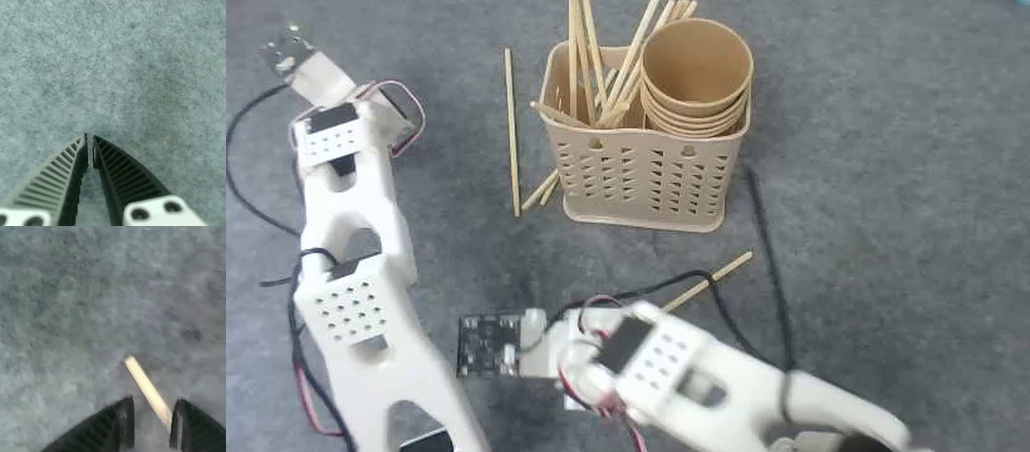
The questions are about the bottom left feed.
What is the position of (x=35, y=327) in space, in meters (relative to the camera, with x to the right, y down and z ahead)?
(-0.031, -0.005, 0.141)

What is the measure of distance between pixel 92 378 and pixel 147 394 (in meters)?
0.025

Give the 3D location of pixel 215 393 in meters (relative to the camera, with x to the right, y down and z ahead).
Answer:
(0.047, 0.025, 0.149)

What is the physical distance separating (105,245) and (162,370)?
0.059m

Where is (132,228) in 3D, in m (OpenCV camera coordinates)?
(0.008, -0.046, 0.137)

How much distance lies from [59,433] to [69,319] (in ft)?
0.163

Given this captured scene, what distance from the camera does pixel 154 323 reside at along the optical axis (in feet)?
0.470

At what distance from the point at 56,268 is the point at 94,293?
1.8 centimetres

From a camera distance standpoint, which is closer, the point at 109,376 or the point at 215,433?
the point at 215,433

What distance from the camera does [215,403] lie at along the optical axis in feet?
0.492

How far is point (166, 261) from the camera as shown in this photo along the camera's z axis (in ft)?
0.456

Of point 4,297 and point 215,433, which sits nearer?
point 215,433

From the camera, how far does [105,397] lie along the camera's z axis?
0.484 ft

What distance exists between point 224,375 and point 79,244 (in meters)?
0.085

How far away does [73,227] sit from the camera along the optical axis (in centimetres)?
13.6

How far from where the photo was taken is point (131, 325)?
0.143 meters

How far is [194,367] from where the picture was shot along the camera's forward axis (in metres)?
0.146

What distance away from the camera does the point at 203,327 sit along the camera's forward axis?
144mm

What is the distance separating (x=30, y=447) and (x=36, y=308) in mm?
60

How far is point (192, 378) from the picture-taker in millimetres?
147
